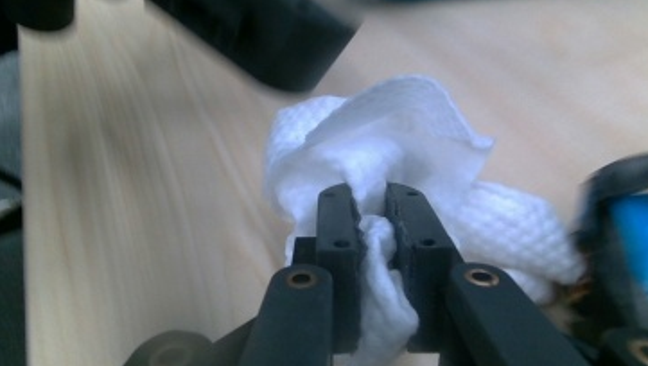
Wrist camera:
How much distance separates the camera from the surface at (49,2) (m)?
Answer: 0.146
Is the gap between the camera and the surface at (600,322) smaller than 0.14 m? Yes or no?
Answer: Yes
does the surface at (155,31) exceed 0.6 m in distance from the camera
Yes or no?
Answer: No
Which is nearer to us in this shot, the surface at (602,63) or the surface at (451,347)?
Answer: surface at (451,347)
